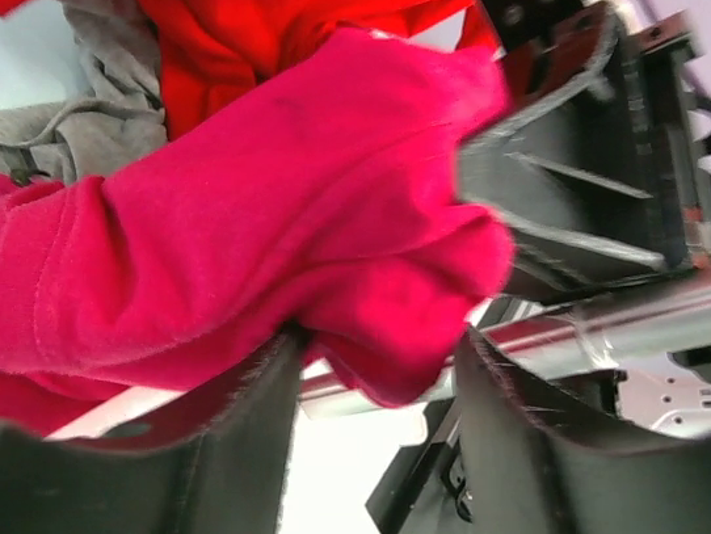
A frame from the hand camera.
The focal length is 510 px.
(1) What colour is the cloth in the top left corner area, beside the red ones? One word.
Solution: Grey
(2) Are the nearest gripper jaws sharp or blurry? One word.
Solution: Blurry
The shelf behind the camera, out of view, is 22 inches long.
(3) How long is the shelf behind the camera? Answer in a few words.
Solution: 22 inches long
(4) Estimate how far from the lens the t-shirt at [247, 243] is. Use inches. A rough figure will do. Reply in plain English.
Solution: The t-shirt at [247, 243] lies at roughly 5 inches from the camera.
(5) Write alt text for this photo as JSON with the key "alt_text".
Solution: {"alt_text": "Close-up of gripper jaws at a bright pinkish-red piece of fabric, with other cloth and a metal tube nearby"}
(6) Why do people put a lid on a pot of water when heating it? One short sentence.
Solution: A lid traps heat so the water boils faster.
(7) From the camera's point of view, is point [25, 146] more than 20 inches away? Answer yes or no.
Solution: no
